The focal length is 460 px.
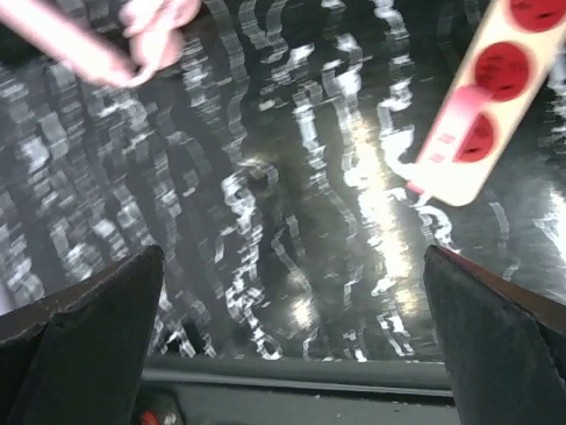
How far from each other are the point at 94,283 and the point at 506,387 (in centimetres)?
9.4

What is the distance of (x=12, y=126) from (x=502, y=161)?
60.1cm

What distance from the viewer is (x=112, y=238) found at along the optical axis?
576mm

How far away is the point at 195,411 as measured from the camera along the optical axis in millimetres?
593

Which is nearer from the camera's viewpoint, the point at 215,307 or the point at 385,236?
the point at 385,236

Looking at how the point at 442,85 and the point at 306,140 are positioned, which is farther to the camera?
the point at 306,140

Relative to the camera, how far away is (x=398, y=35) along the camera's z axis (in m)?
0.332

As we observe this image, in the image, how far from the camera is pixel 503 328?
91mm

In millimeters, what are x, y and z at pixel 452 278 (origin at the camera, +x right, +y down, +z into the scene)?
(45, 18, 120)

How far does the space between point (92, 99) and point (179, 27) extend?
0.161 meters

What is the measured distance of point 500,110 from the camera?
286mm

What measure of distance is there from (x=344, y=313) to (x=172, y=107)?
0.873 feet

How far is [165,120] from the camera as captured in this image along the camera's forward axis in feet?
1.551

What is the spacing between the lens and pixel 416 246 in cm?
37.6

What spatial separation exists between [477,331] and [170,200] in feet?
1.430

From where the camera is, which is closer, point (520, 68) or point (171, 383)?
point (520, 68)

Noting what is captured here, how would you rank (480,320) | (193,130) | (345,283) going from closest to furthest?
(480,320), (345,283), (193,130)

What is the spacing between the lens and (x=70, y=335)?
0.301ft

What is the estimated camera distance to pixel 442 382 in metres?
0.408

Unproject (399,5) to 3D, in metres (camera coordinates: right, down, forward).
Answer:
(0.085, -0.152, 0.325)

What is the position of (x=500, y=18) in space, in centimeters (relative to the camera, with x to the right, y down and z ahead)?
(13.4, -12.0, 27.1)

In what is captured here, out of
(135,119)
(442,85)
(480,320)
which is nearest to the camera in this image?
(480,320)

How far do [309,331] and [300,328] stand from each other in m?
0.011
